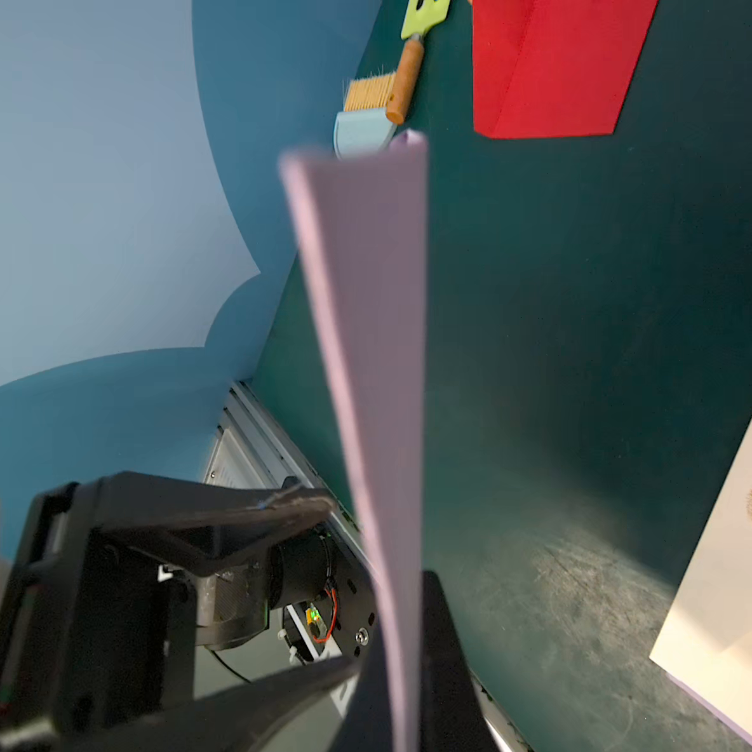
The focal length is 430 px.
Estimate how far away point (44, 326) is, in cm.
49.6
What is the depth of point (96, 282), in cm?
50.9
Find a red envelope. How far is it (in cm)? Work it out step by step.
Pixel: (557, 51)
Endpoints: (474, 69), (634, 69)
Apparent span = 634 - 474 = 160 px
True span ≈ 13.8 cm
Depth = focal length * true span / apparent span = 430 * 13.8 / 160 = 37.1 cm
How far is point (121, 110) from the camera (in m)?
0.463
